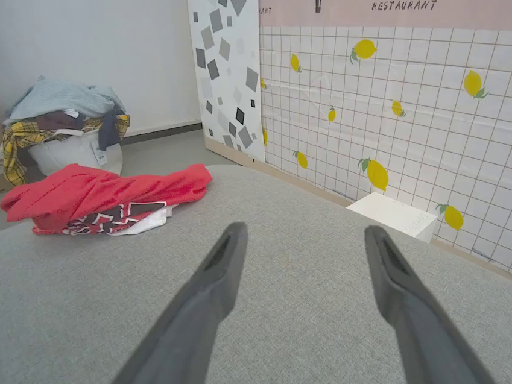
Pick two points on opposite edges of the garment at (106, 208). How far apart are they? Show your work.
Physical span ≈ 7.8 cm
Edge pixels: (106, 170), (106, 232)
Span in pixels = 232 - 170 = 62 px
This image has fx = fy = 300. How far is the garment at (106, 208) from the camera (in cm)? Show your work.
Depth = focal length · physical span / span in pixels = 300 · 7.8 / 62 = 37.7 cm
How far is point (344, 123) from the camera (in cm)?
100.6
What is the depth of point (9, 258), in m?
0.348
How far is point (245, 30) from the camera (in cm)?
117.1
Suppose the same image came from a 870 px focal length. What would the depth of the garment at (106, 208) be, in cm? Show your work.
Depth = focal length · physical span / span in pixels = 870 · 7.8 / 62 = 109.5 cm
